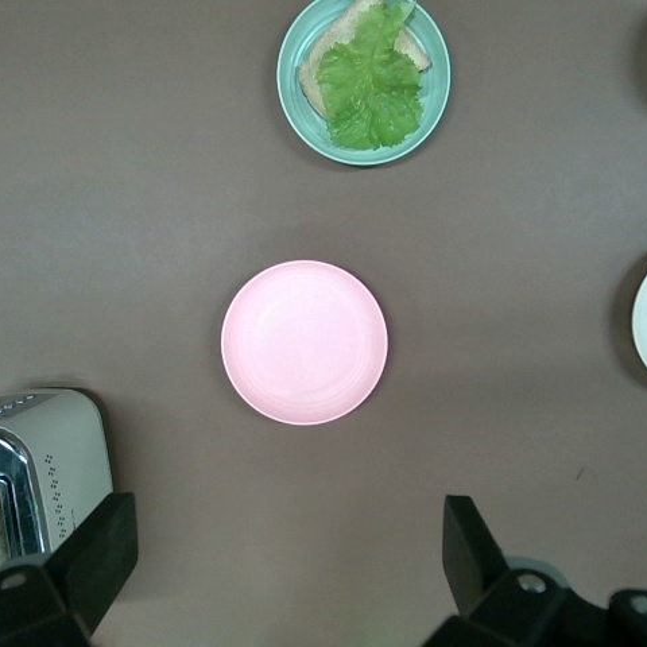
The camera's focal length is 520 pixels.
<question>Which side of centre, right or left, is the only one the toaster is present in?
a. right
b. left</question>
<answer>b</answer>
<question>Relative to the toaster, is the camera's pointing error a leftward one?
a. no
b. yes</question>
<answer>a</answer>
